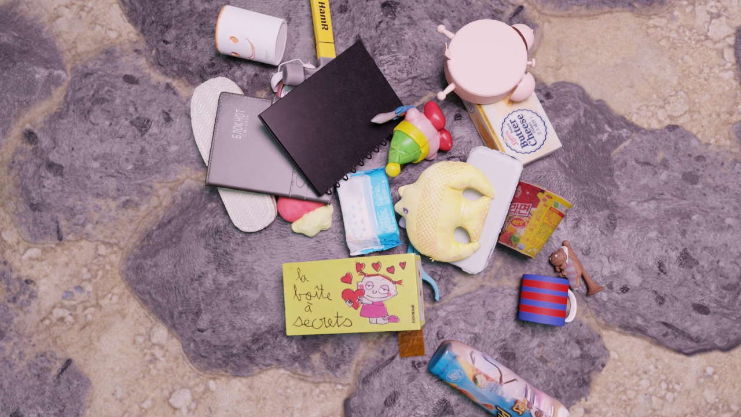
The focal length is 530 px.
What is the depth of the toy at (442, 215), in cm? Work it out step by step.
Edges: (444, 160), (444, 262)
Actual span ≈ 16.4 cm
Span in the image = 262 − 160 = 102 px
Distance = focal length × actual span / span in the image = 530 × 16.4 / 102 = 85.2 cm
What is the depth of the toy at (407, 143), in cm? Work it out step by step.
Edges: (385, 167), (452, 144)
Actual span ≈ 12.0 cm
Span in the image = √((452 − 385)² + (167 − 144)²) = 71 px
Distance = focal length × actual span / span in the image = 530 × 12.0 / 71 = 89.6 cm
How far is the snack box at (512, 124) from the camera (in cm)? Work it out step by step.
Edges: (462, 101), (561, 146)
Actual span ≈ 19.1 cm
Span in the image = √((561 − 462)² + (146 − 101)²) = 109 px
Distance = focal length × actual span / span in the image = 530 × 19.1 / 109 = 92.9 cm
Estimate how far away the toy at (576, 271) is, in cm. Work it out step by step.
Edges: (562, 241), (601, 291)
Actual span ≈ 10.7 cm
Span in the image = √((601 − 562)² + (291 − 241)²) = 63 px
Distance = focal length × actual span / span in the image = 530 × 10.7 / 63 = 90.0 cm
